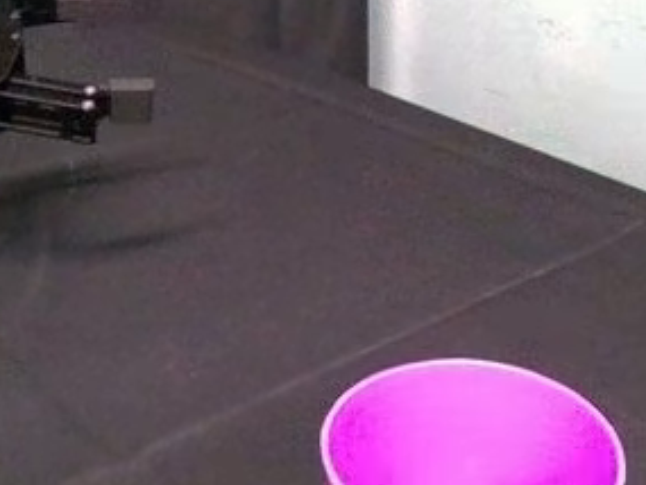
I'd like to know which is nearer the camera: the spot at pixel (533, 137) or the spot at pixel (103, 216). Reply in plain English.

The spot at pixel (103, 216), it seems.

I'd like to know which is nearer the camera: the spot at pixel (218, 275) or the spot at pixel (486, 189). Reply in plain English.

The spot at pixel (218, 275), it seems.

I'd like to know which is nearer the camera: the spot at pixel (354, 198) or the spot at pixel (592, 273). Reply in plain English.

The spot at pixel (592, 273), it seems.

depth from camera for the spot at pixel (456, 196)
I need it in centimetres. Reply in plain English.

Depth: 50.8 cm.

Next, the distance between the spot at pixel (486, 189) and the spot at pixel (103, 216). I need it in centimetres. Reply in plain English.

21.6 cm

